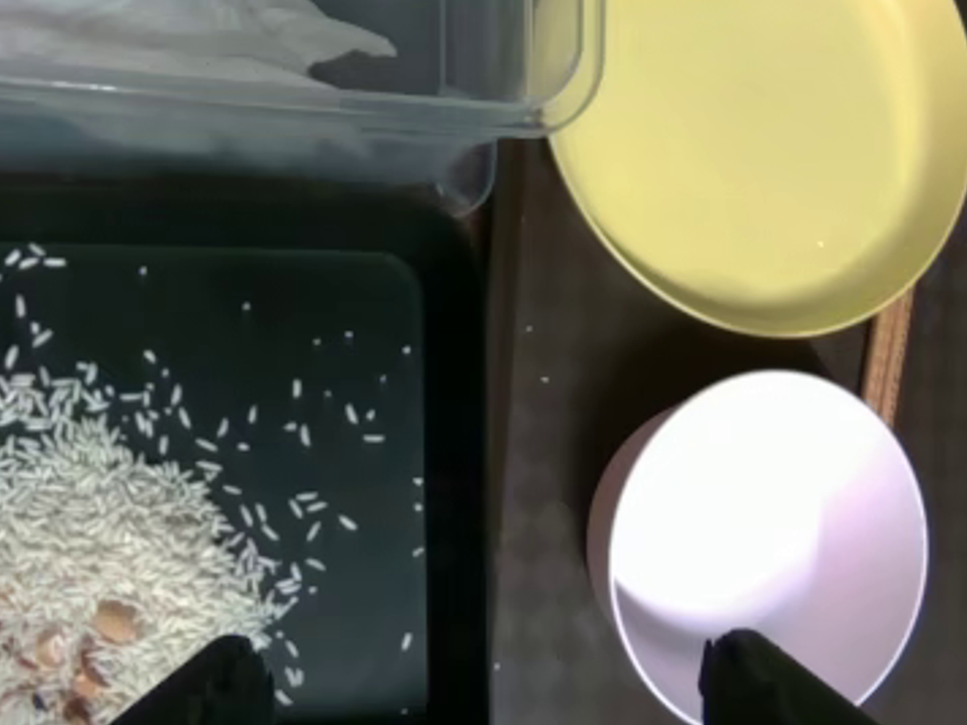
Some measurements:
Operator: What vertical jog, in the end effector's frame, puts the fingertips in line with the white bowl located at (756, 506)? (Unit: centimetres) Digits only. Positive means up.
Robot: -12.1
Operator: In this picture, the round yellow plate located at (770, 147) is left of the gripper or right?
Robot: right
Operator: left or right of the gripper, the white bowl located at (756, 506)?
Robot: right
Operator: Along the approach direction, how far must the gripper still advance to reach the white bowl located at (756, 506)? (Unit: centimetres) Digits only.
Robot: 20.6
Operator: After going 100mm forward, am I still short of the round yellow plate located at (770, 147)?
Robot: yes
